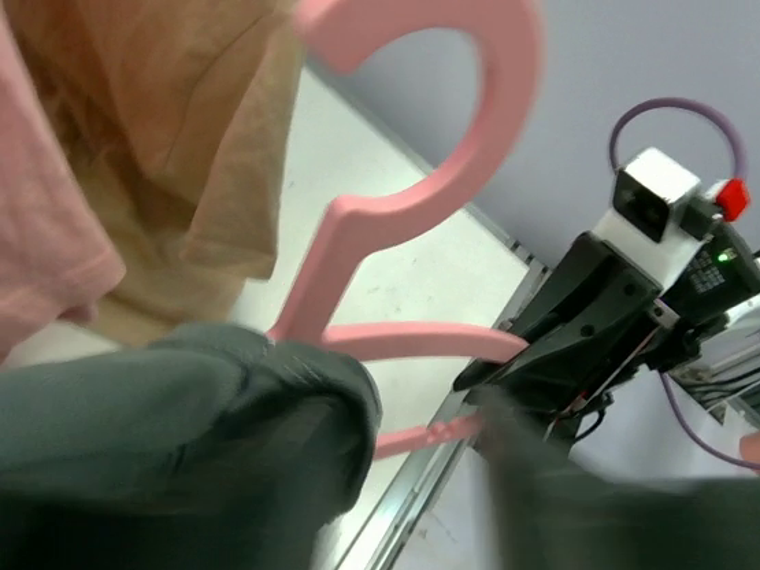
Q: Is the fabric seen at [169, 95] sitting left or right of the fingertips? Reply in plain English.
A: Going by the photo, left.
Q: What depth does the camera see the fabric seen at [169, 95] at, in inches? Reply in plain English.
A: Depth: 14.8 inches.
